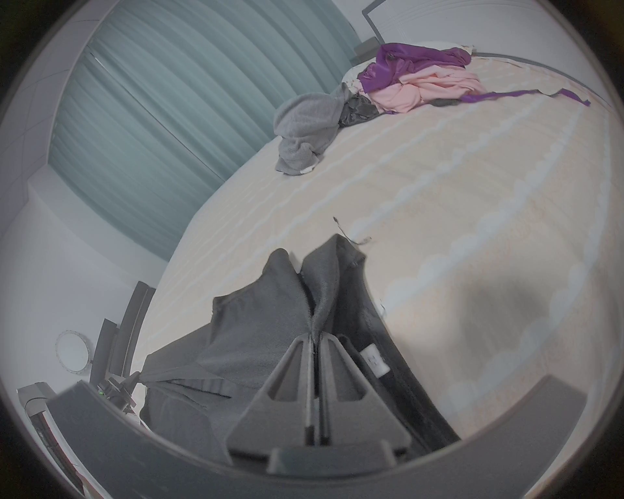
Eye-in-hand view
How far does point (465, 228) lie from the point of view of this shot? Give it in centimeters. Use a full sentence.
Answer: The camera is separated from point (465, 228) by 9.8 cm.
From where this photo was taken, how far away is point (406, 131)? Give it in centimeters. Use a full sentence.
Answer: In this image, the depth of point (406, 131) is roughly 20.5 cm.
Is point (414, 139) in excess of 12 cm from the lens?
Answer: yep
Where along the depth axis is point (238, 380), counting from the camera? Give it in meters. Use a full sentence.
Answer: Point (238, 380) lies at roughly 0.130 m from the camera.
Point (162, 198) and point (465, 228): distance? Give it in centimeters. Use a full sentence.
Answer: Point (162, 198) and point (465, 228) sit about 220.6 cm from each other.
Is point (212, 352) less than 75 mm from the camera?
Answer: nope
